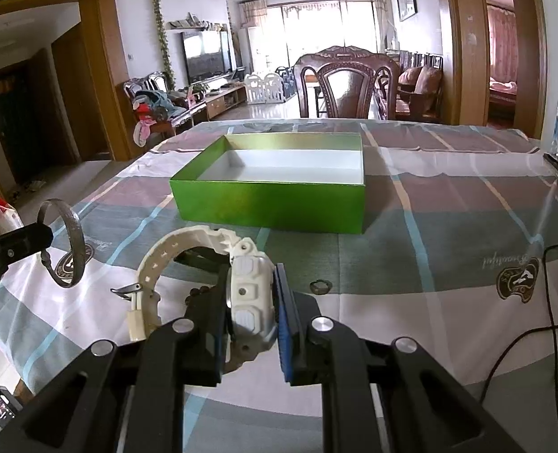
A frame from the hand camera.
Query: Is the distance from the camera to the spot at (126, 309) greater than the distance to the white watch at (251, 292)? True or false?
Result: true
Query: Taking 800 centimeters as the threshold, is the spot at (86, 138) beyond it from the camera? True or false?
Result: false
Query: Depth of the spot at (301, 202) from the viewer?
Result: 34 centimeters
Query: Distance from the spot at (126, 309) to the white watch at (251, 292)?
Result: 26 centimeters
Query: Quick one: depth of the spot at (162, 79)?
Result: 330 centimeters
